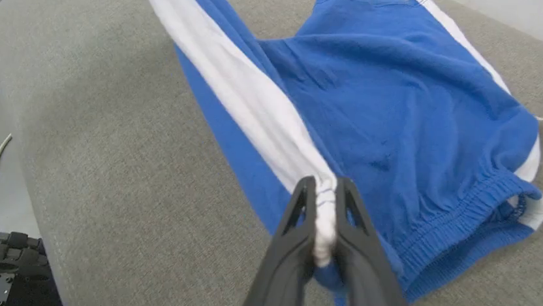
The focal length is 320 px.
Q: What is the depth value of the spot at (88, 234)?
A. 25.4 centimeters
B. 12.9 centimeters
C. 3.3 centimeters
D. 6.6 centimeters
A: A
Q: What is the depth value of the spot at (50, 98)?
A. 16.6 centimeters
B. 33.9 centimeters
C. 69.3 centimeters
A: B
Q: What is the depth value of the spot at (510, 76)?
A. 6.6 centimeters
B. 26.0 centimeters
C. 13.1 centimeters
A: B
